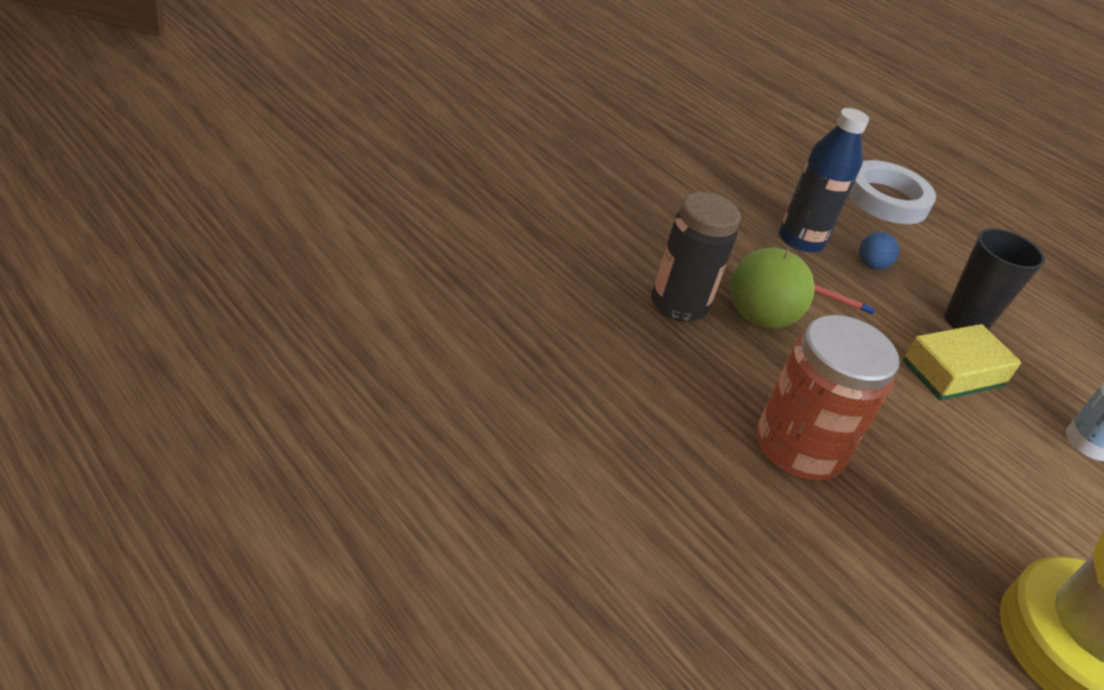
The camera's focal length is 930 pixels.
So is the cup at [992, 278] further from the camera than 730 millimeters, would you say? Yes.
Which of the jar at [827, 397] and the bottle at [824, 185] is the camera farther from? Farther: the bottle
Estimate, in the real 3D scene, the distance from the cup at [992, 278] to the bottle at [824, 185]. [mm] That's roughly 195 millimeters.
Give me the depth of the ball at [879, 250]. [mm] Close to 1038 millimeters.
